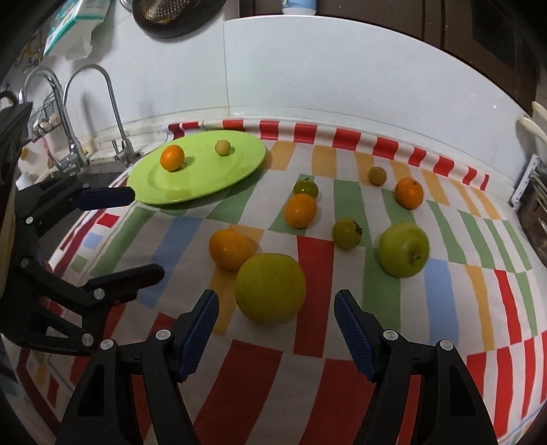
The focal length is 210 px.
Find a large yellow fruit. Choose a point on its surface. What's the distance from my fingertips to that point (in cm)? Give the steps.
Where the fingertips would meet: pixel (278, 293), depth ≈ 12.9 cm
Large yellow fruit: pixel (270, 281), depth ≈ 12.4 cm
Ahead = object depth - fingertip depth = 12.4 - 12.9 = -0.5 cm
Right of the fingertips ≈ -0.5 cm
Down from the fingertips ≈ -0.9 cm
Total distance = √(ahead² + right² + down²) = √((-0.5)² + (-0.5)² + (-0.9)²) = 1.1 cm
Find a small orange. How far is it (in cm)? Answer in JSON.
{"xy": [409, 192], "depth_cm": 22.4}
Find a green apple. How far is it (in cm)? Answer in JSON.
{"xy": [403, 249], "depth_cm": 14.8}
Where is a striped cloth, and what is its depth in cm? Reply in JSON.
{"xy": [287, 383], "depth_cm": 11.7}
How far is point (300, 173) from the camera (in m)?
0.28
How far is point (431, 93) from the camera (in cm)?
23.3
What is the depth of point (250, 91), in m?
0.32
